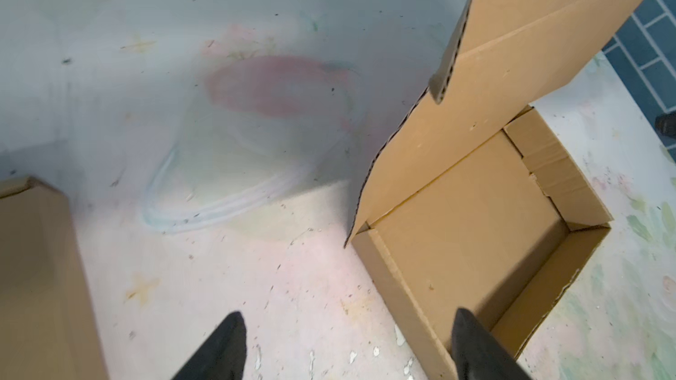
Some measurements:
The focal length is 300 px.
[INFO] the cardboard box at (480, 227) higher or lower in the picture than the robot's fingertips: higher
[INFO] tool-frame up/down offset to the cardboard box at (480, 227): 15.8 centimeters down
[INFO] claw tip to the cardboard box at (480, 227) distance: 32.2 centimeters
